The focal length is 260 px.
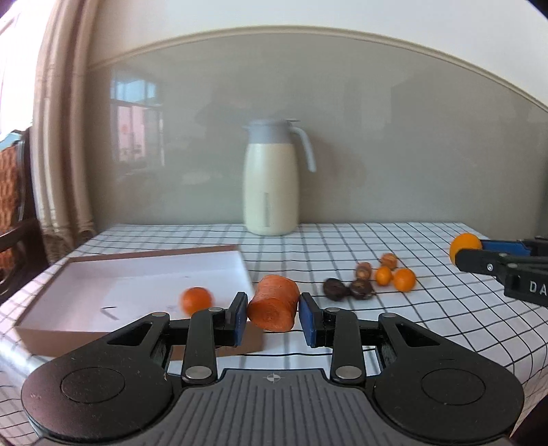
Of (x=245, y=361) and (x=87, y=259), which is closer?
(x=245, y=361)

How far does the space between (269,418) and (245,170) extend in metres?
0.579

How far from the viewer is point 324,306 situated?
345 millimetres

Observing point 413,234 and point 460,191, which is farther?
point 460,191

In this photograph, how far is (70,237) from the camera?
605mm

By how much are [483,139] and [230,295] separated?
90.9 cm

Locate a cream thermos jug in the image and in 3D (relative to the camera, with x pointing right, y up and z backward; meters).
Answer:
[270,178], at (-0.008, 0.128, -0.560)

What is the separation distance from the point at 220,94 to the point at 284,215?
370mm

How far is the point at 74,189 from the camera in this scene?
59.6 centimetres

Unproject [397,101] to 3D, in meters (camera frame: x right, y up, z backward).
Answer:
(0.349, 0.384, -0.590)

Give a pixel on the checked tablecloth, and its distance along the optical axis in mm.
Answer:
[376,240], 574 mm

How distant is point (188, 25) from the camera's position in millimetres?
529

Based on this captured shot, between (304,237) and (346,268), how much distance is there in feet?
0.549

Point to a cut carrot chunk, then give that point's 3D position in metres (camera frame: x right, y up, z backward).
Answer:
[274,307], at (0.000, -0.038, -0.134)

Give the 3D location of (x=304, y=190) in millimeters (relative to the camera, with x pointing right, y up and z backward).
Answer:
(84, 124, -681)

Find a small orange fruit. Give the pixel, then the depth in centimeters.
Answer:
[196,300], 30.1 centimeters

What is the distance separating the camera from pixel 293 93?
1.961 feet

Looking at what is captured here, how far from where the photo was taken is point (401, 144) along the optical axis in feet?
2.071

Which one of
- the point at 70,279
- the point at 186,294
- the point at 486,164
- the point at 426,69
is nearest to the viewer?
the point at 186,294

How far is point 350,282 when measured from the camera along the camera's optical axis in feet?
1.329

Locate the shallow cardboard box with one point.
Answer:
(45, 337)

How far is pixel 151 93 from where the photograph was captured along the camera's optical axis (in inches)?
23.42
